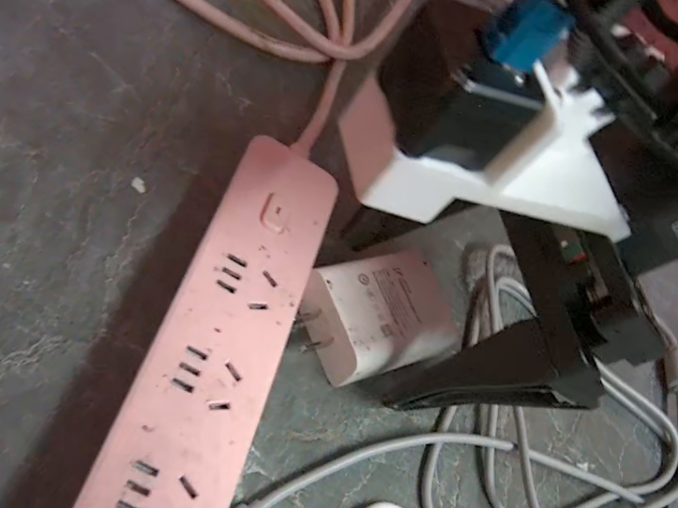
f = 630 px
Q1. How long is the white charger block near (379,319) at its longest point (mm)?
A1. I make the white charger block near (379,319) about 65 mm.

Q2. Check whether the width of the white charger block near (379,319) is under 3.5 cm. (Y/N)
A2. N

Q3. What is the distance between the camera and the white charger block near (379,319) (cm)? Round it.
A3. It's about 27 cm away.

